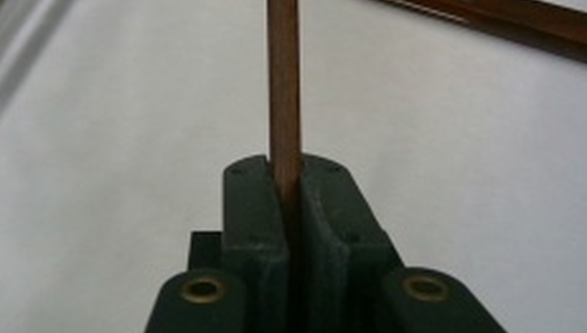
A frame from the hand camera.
<question>Tell me how far into the scene the thin brown chopstick at (283,11) sits, measured from the camera. Roughly is fine.</question>
<answer>100 mm</answer>
<question>What's the camera-distance offset of the spot at pixel (97,293) beyond the spot at pixel (194,301)? Roughly is fine.</question>
<answer>106 mm</answer>
<question>How far away from the viewer does the spot at pixel (31,296) sit? Roughly is fine.</question>
<answer>174 mm</answer>
